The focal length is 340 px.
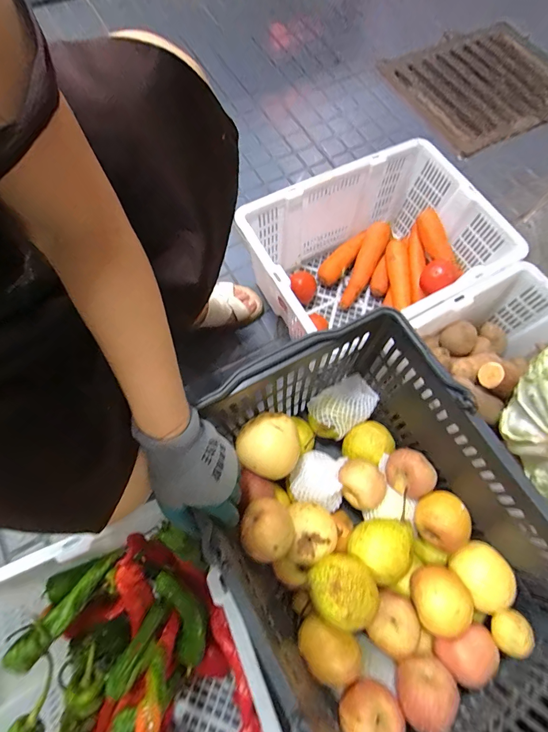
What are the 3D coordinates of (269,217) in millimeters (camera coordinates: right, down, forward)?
(-7, -254, 588)

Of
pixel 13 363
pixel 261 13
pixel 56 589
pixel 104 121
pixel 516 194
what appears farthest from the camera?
pixel 261 13

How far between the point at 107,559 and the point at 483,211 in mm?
773

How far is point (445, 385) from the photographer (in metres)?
0.395

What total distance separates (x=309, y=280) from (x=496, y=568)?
0.538 m

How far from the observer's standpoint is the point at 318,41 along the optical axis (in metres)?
0.974

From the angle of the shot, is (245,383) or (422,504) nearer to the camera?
(245,383)

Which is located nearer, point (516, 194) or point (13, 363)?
point (13, 363)

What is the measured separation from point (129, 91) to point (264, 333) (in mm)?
452

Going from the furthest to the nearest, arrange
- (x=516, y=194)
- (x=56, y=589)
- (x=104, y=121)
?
(x=516, y=194)
(x=56, y=589)
(x=104, y=121)

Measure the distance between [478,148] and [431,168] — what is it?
36.4 centimetres

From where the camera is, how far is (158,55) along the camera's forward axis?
25.2cm

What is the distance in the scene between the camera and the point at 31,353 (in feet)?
1.072

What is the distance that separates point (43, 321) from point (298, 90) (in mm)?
962

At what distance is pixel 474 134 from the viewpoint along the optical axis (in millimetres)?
855

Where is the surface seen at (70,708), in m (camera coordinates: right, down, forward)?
(-0.242, 0.405, 0.408)

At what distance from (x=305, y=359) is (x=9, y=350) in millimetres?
297

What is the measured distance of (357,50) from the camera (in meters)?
0.946

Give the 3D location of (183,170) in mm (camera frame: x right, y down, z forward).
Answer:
(-78, -167, 295)

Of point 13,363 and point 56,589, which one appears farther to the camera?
point 56,589

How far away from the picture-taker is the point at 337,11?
102.4 centimetres

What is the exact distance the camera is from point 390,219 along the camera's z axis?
74.3 centimetres

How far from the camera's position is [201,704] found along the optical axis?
0.475m
